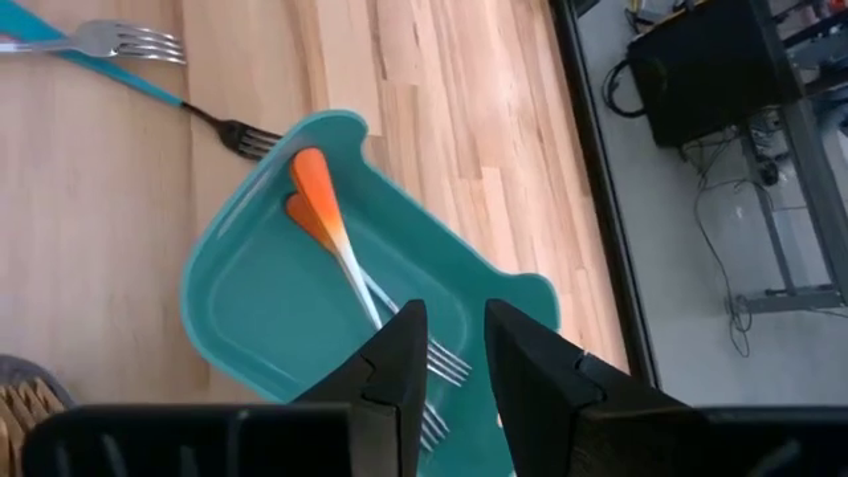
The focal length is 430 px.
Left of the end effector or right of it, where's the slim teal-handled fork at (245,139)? Left.
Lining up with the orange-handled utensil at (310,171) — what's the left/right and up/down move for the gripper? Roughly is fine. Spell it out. Left seven centimetres; up one centimetre.
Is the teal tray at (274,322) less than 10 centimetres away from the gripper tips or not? No.
